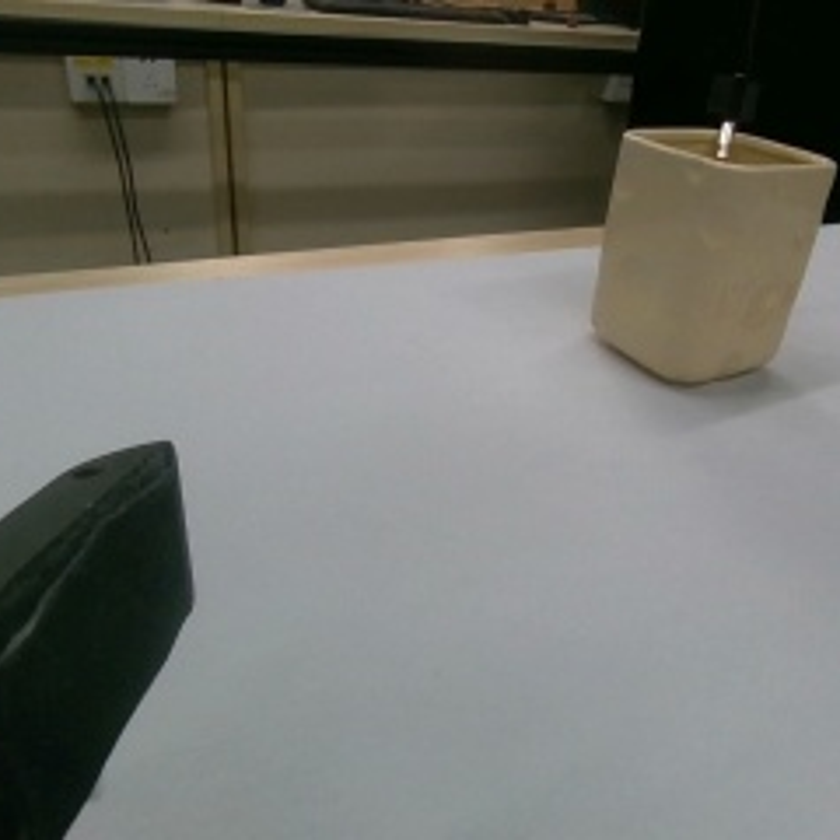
Prompt: Can you see whether the cup at 715,218 or the white wall socket at 141,78 is farther from the camera?
Response: white wall socket

Prompt: What does the cup at 715,218 measure across? Report lengths in inches.
Response: 3.8

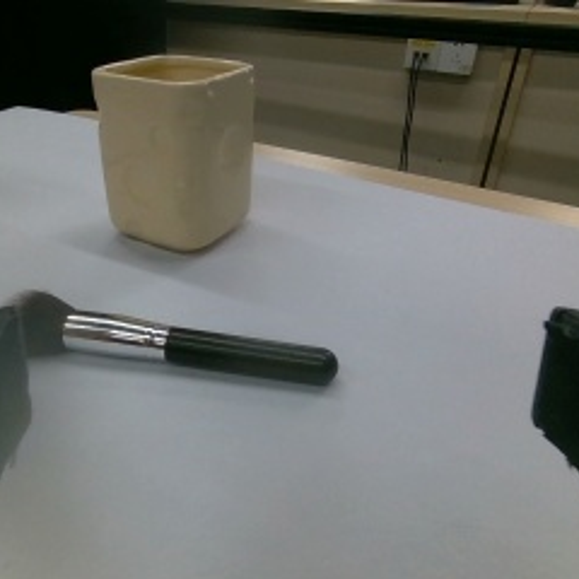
Prompt: Can you see whether the thick makeup brush at 235,355 or the cup at 174,102 is farther from the camera?
Response: cup

